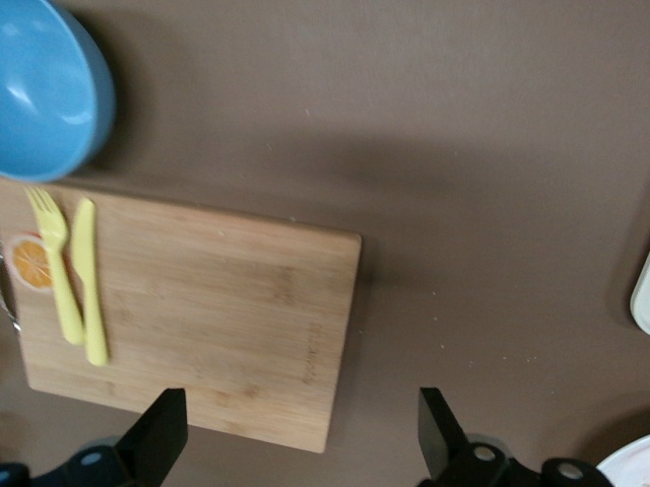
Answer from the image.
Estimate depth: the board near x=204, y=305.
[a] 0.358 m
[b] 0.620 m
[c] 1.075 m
a
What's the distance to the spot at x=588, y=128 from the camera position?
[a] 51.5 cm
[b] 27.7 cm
b
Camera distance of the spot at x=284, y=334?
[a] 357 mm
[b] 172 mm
a
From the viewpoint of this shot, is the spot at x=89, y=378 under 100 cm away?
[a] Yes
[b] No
a
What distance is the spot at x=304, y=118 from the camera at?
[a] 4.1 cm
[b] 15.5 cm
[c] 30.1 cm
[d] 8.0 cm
c
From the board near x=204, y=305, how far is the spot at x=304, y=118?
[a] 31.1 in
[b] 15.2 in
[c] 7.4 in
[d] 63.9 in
c
